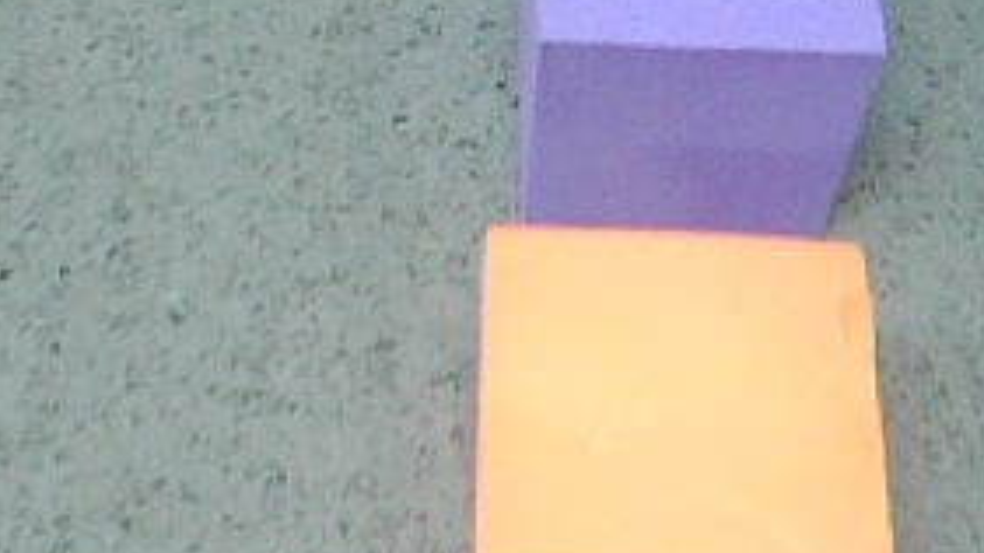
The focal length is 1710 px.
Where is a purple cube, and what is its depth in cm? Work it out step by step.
Location: (702, 19)
Edge pixels: (525, 2), (882, 20)
Size in the image = √((882 - 525)² + (20 - 2)²) = 357 px
Real size ≈ 6.3 cm
Depth = focal length · real size / size in the image = 1710 · 6.3 / 357 = 30.2 cm
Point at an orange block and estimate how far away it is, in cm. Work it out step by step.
Location: (684, 498)
Edge pixels: (481, 462), (884, 477)
Size in the image = √((884 - 481)² + (477 - 462)²) = 403 px
Real size ≈ 6.1 cm
Depth = focal length · real size / size in the image = 1710 · 6.1 / 403 = 25.9 cm
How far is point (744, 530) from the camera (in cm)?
25.3
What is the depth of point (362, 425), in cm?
32.1
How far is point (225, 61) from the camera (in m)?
0.358
